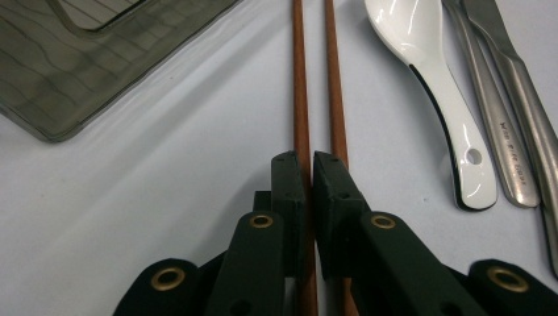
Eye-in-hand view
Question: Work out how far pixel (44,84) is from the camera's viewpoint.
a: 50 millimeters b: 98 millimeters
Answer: b

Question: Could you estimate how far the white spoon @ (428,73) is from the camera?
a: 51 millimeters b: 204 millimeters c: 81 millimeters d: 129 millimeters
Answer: d

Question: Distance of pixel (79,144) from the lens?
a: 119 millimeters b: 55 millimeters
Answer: a

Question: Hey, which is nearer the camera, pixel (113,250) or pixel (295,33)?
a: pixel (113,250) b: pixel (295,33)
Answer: a

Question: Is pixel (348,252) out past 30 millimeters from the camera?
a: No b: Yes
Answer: b

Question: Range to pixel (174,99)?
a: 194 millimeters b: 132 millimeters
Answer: b

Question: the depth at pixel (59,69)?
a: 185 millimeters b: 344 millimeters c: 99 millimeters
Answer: c

